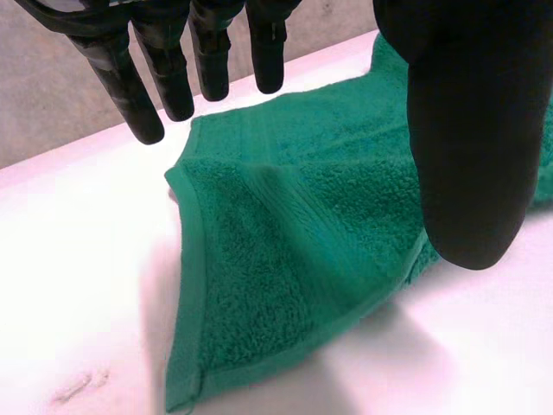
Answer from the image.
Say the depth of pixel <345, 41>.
Somewhere near 73.0 centimeters.
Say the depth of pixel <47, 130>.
Somewhere near 58.6 centimeters.
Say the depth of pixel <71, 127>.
Somewhere near 59.8 centimeters.
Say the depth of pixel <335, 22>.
Somewhere near 71.3 centimeters.
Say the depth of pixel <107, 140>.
Somewhere near 55.3 centimeters.
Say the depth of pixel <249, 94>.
Somewhere near 60.4 centimeters.
